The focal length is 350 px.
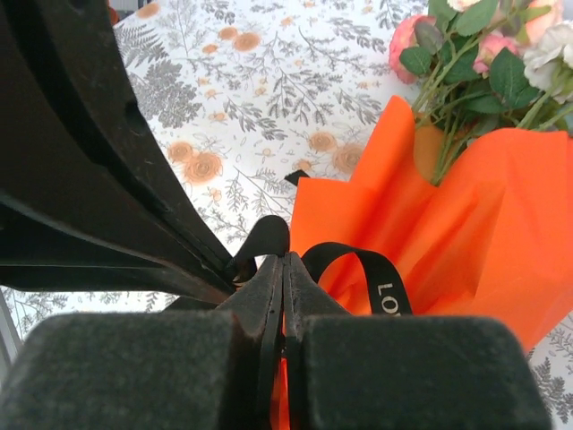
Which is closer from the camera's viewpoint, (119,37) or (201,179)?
(201,179)

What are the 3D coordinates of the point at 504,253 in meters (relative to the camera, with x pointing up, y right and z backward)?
(-0.026, 0.140, -0.226)

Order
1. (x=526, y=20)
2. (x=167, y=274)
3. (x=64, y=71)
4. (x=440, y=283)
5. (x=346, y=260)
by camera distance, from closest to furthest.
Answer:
(x=64, y=71) → (x=167, y=274) → (x=440, y=283) → (x=346, y=260) → (x=526, y=20)

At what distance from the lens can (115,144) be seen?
0.09m

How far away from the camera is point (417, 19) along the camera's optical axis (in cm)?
38.5

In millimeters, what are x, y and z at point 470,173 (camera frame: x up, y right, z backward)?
(30, 137, -263)

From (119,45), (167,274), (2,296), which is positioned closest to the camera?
(167,274)

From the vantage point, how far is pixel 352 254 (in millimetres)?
259

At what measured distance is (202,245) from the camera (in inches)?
4.81

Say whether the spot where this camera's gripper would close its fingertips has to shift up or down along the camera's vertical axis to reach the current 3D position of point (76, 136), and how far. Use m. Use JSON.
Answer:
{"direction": "up", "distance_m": 0.037}

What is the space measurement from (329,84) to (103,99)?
398 mm

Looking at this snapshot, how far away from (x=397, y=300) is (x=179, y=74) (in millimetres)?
439

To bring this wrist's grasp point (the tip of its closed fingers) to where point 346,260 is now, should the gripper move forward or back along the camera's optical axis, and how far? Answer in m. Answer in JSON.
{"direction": "forward", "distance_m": 0.111}

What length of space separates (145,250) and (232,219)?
27.6 cm

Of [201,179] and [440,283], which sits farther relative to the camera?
[201,179]

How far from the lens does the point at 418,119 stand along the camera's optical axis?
36.2 centimetres

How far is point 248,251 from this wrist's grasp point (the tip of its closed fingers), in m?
0.02

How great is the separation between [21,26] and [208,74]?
1.514 feet

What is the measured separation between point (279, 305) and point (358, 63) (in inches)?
17.10

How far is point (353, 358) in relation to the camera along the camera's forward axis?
1.26 inches

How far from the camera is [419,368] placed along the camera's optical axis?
0.103 ft

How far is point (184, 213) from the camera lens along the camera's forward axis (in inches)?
4.51

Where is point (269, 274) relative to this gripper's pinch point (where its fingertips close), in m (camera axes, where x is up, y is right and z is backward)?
(0.000, -0.004, 0.036)

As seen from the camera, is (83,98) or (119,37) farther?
(119,37)

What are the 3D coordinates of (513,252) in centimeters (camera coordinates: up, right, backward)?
(-2.5, 14.7, -22.7)

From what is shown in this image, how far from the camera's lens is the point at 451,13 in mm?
364

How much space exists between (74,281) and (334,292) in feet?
0.60
